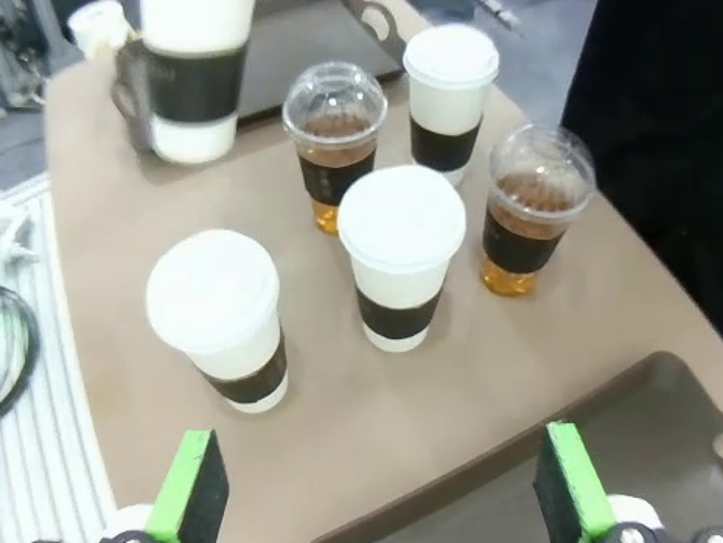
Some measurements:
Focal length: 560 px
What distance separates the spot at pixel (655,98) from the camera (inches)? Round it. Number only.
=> 21
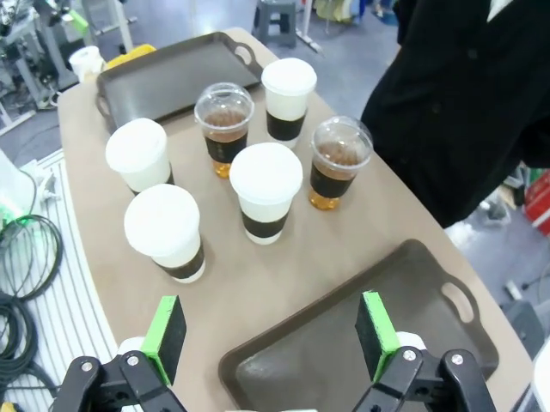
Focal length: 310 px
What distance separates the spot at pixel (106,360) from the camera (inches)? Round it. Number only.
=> 20
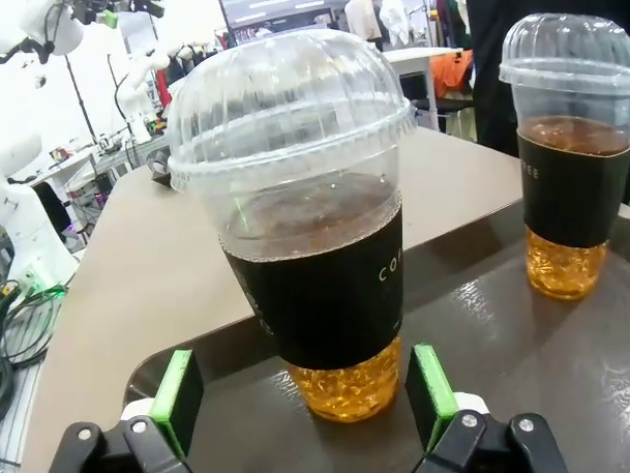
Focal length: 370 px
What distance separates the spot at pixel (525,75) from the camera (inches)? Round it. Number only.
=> 6
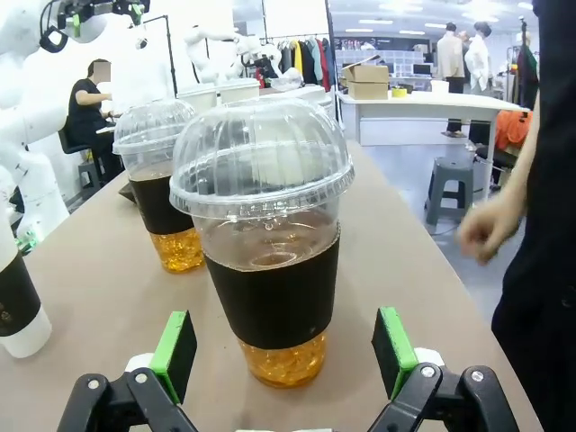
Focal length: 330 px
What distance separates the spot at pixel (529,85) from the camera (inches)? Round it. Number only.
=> 114
